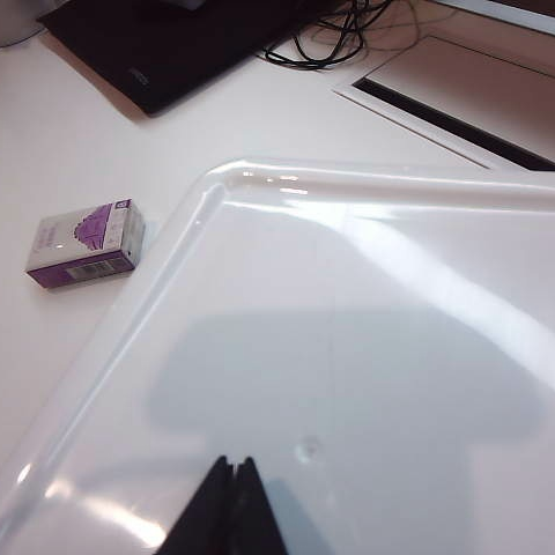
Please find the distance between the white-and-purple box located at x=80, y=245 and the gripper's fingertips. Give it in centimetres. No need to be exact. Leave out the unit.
32

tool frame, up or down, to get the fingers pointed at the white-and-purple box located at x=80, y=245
down

